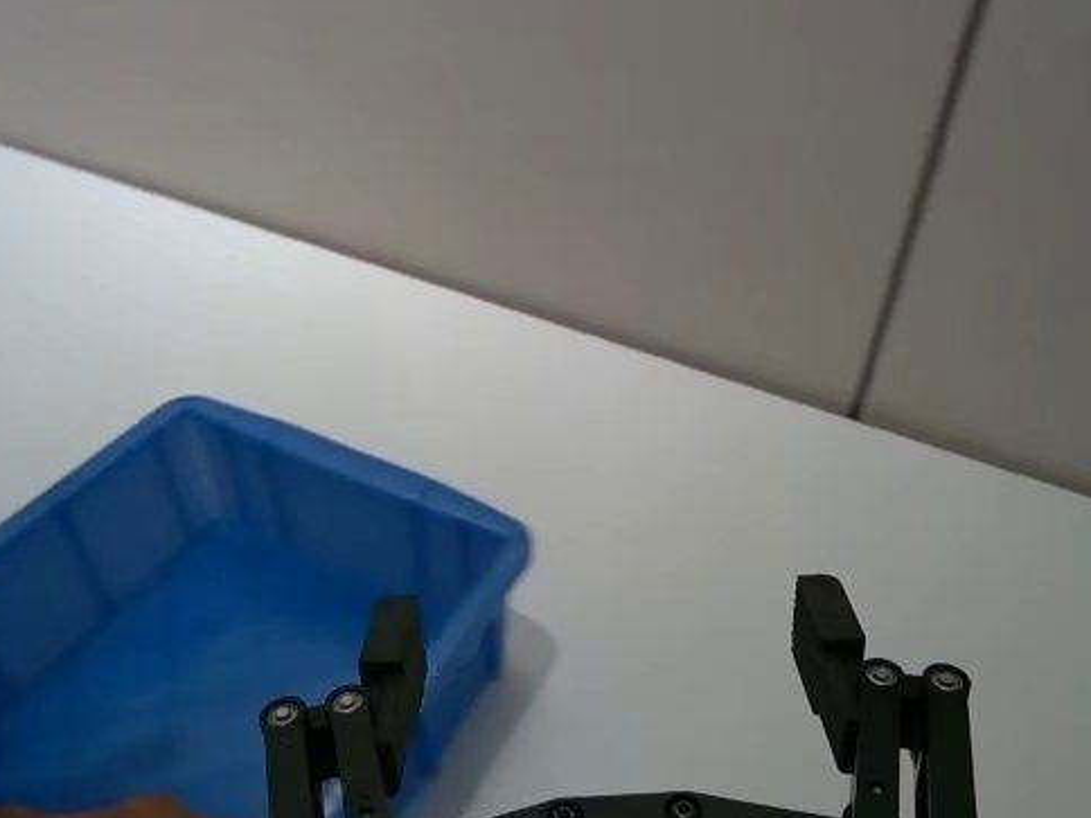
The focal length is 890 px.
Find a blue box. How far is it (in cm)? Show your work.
Position in the image: (93, 659)
Edges: (190, 399), (200, 809)
Size in the image = √((200 - 190)² + (809 - 399)²) = 410 px
Physical size ≈ 16.4 cm
Distance = focal length × physical size / size in the image = 890 × 16.4 / 410 = 35.6 cm
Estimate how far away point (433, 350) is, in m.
0.55
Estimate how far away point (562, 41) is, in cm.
48.1
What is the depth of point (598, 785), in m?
0.34
